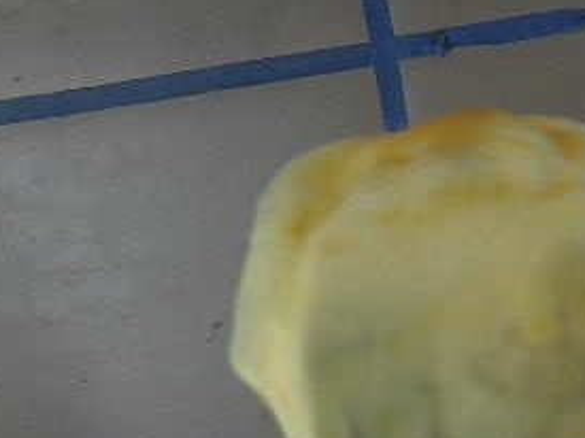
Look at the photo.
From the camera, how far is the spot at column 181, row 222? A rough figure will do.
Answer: 43 centimeters
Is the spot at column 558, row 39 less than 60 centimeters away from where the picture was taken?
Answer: yes
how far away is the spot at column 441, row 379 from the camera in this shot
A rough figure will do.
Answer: 13 centimeters
